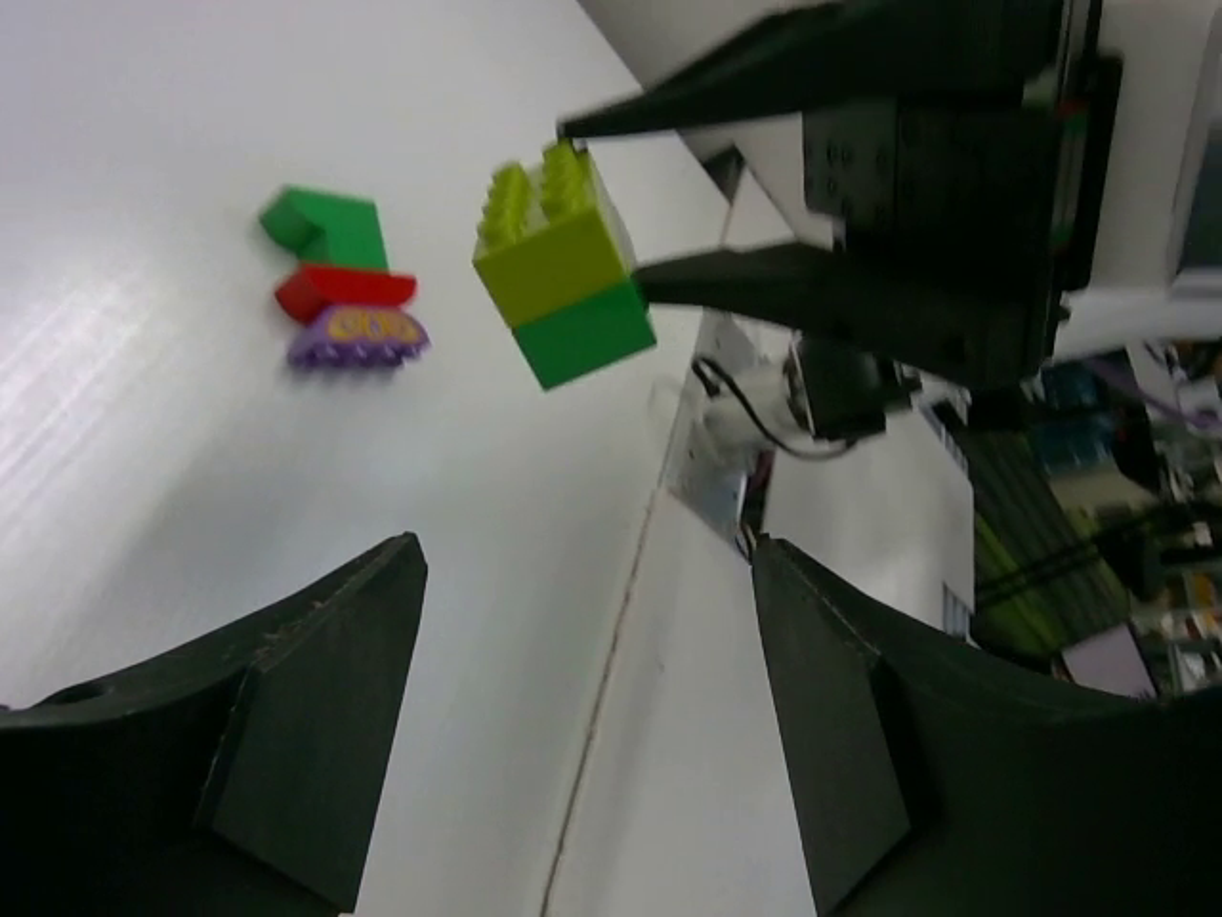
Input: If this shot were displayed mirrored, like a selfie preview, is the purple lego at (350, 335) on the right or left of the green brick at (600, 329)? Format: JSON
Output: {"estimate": "right"}
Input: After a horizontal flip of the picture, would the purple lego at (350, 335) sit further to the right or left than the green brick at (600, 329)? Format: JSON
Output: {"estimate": "right"}
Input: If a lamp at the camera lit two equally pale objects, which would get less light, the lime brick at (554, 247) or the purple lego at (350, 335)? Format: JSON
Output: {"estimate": "the purple lego"}
